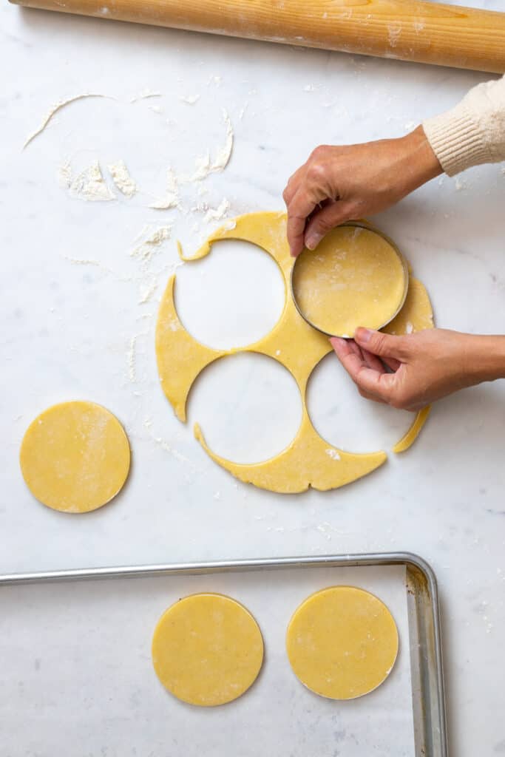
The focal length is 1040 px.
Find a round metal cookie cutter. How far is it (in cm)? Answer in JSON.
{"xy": [389, 242], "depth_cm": 84.5}
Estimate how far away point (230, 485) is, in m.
0.851
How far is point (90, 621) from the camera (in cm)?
84.8
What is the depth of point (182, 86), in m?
0.856
